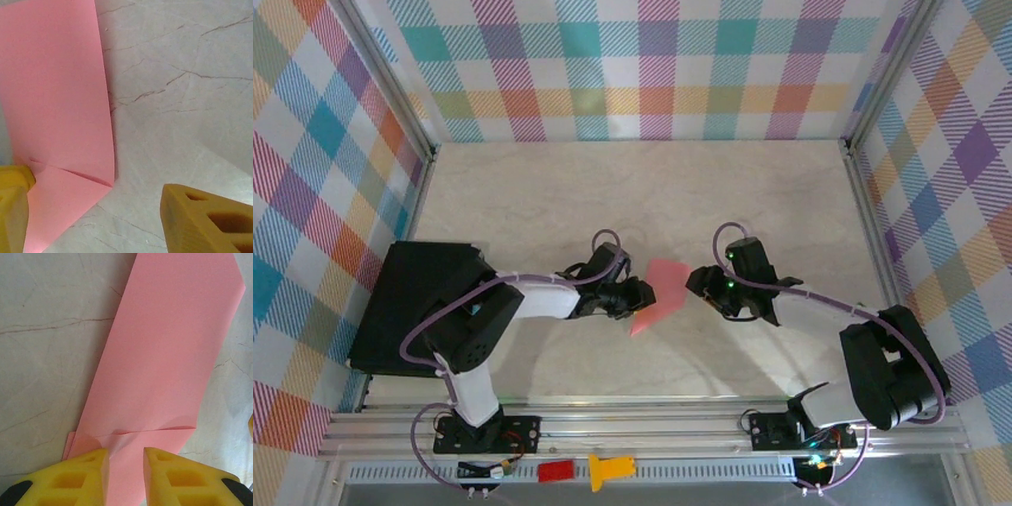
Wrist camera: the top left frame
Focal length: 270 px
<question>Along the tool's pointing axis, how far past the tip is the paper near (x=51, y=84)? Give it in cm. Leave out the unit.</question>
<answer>7.9</answer>
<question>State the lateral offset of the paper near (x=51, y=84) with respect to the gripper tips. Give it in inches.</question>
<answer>left: 1.0</answer>
